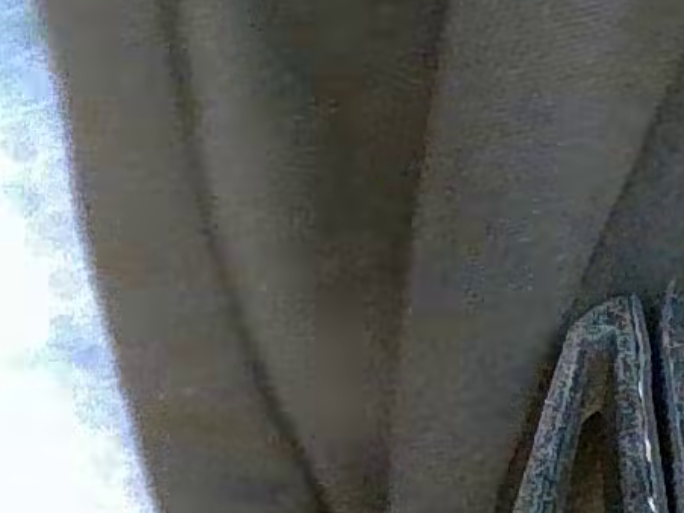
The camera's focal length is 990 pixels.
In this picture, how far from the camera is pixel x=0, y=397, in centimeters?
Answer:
about 18.0 cm
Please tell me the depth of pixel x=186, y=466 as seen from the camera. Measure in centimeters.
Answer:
about 16.9 cm
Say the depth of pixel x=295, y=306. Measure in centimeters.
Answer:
about 15.9 cm
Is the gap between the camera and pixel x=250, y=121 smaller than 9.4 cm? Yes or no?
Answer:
no
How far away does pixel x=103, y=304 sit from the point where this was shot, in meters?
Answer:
about 0.169 m
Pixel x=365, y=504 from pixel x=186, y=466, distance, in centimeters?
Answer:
about 3.0 cm
